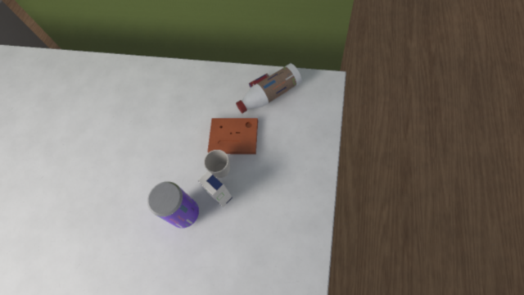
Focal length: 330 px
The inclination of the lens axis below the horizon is 66°.
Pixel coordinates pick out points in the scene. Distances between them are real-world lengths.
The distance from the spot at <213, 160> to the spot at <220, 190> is 11.1 centimeters.
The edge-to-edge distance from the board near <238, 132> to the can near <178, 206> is 11.0 centimeters.
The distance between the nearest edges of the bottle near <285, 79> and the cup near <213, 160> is 11.6 centimeters.
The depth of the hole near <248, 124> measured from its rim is 0.7 centimeters.
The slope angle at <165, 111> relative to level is 0°.
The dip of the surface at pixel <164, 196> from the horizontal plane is 0°.
